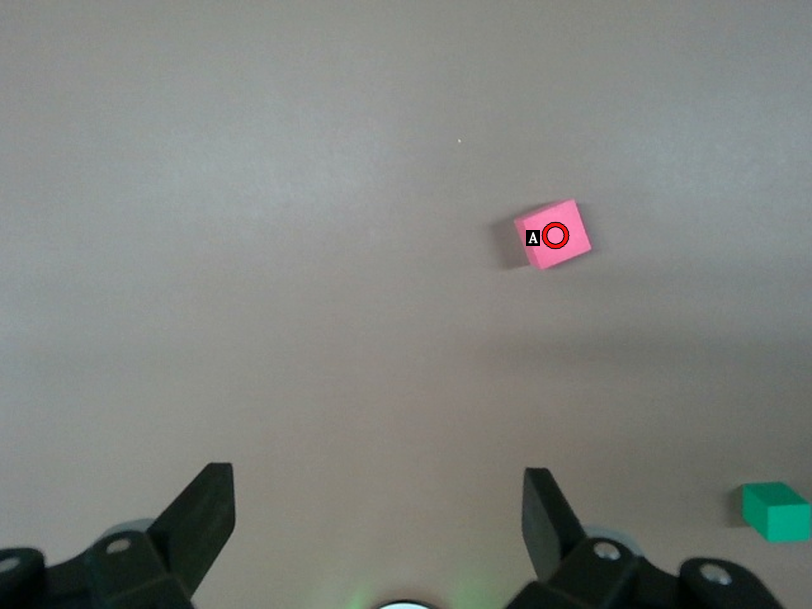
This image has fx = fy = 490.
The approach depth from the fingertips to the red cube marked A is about 382 mm.
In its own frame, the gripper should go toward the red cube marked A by 168 mm right and 110 mm up.
